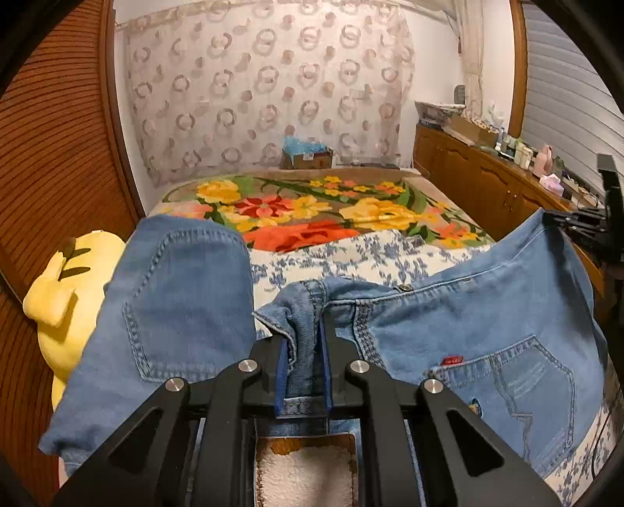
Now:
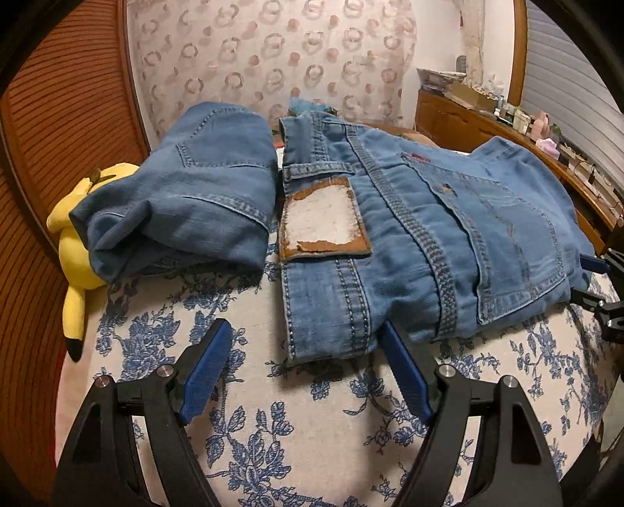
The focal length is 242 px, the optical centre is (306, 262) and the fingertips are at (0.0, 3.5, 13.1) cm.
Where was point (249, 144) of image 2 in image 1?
[214, 327]
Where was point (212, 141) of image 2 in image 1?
[167, 310]
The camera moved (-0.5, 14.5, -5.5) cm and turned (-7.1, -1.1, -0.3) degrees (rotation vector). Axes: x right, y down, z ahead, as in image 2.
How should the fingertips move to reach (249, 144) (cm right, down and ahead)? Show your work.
Match in image 1: (214, 327)
Lens distortion: too large to triangulate
Depth ≈ 23.3 cm
Right of the camera ≈ -6.1 cm
Down from the camera ≈ -12.7 cm
Offset = (right, down, depth) - fingertips = (-6.1, -12.7, 23.3) - (0.0, 3.5, 13.1) = (-6.1, -16.2, 10.2) cm
Would the fingertips close on that exact spot? no
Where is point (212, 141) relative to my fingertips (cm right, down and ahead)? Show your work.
Match in image 1: (167, 310)
Lens distortion: too large to triangulate
Depth ≈ 23.2 cm
Right of the camera ≈ -10.5 cm
Down from the camera ≈ -13.6 cm
Offset = (right, down, depth) - fingertips = (-10.5, -13.6, 23.2) - (0.0, 3.5, 13.1) = (-10.5, -17.1, 10.1) cm
Would the fingertips close on that exact spot? no
